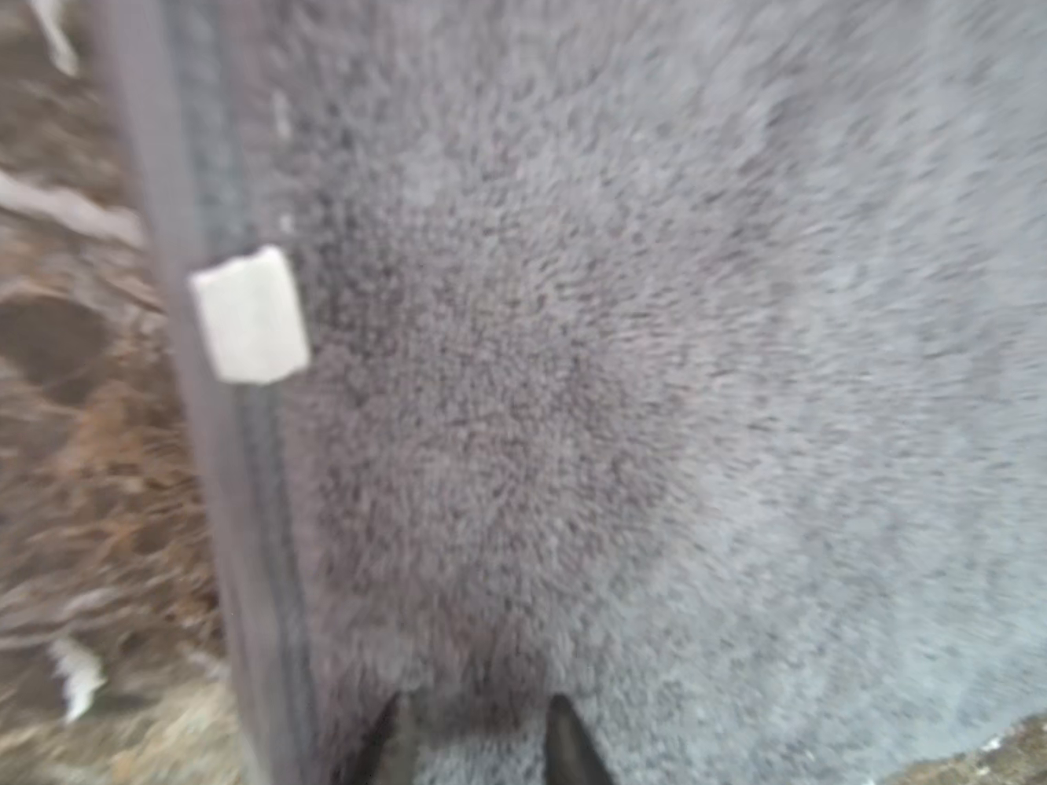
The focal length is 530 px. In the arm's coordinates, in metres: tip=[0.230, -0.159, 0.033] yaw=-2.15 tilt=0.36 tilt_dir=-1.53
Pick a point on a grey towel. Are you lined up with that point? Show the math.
Grey towel: at (759, 430)
Going straight down, the gripper lands at: (434, 634)
Error right in the image ≈ 0.058 m
Error up in the image ≈ 0.047 m
Image right, in the arm's axes = (cos(yaw), sin(yaw)) = (cos(-2.15), sin(-2.15)) = (-0.547, -0.837)
Image up, in the arm's axes = (-sin(yaw), cos(yaw)) = (0.837, -0.547)
Move = error right * image right + error up * image up = 0.058 * (-0.547, -0.837) + 0.047 * (0.837, -0.547) = (0.008, -0.074) m
Target = tip + move = (0.230, -0.159) + (0.008, -0.074) = (0.238, -0.233) m
Distance to move = sqrt(0.008^2 + (-0.074)^2) = 0.074 m
Lined up (within 0.02 m)? 0.074 >= 0.02, so no
